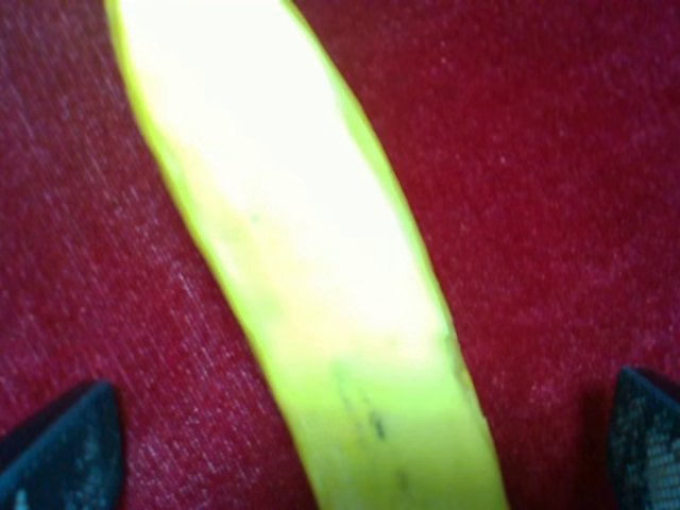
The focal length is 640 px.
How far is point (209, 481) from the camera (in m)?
0.127
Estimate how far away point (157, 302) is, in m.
0.123
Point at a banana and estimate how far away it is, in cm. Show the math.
Pixel: (284, 188)
Endpoints: (224, 292), (407, 205)
Apparent span = sqrt((407 - 224)^2 + (292 - 205)^2) = 203 px
Actual span: about 3.0 cm
Distance from the camera = focal length * actual span / apparent span = 640 * 3.0 / 203 = 9.5 cm
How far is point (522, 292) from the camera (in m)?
0.132
